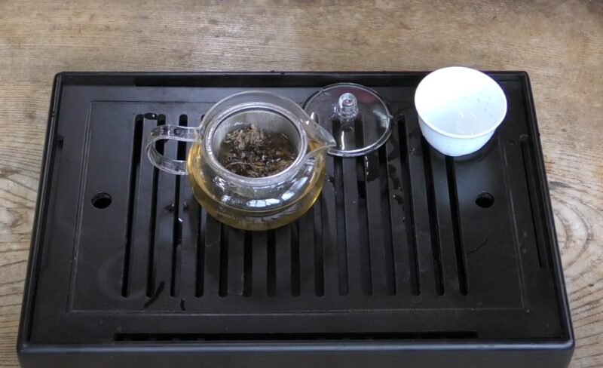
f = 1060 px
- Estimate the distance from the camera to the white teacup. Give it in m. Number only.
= 0.839
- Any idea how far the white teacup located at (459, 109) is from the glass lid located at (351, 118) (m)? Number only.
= 0.085
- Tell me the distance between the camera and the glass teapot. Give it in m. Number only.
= 0.757
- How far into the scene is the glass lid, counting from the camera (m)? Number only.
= 0.838
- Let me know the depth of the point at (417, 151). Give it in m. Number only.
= 0.819
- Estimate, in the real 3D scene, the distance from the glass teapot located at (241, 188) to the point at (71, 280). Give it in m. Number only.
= 0.142
